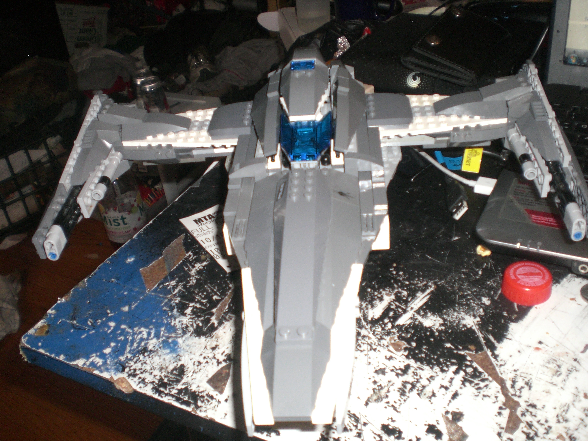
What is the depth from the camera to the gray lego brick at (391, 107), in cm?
46.0
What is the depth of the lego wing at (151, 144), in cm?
43.2
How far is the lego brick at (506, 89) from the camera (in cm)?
44.6
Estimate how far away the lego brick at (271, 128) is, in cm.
43.8
